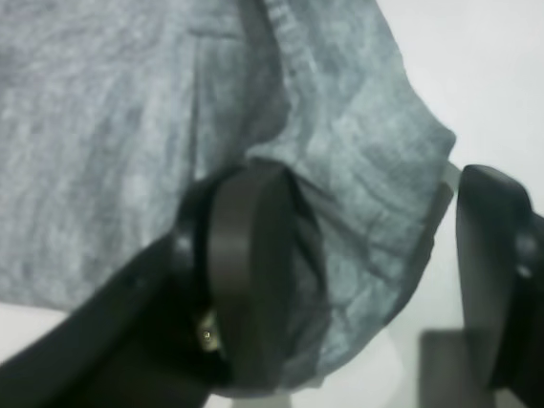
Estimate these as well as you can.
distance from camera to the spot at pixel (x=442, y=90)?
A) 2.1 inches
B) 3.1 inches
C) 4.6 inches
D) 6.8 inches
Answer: C) 4.6 inches
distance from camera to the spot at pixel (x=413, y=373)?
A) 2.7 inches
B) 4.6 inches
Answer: B) 4.6 inches
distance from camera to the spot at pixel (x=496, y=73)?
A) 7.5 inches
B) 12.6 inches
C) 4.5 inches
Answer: C) 4.5 inches
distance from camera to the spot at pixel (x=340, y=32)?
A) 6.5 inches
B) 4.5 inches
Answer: B) 4.5 inches
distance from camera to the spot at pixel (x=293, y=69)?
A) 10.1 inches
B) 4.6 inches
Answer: B) 4.6 inches
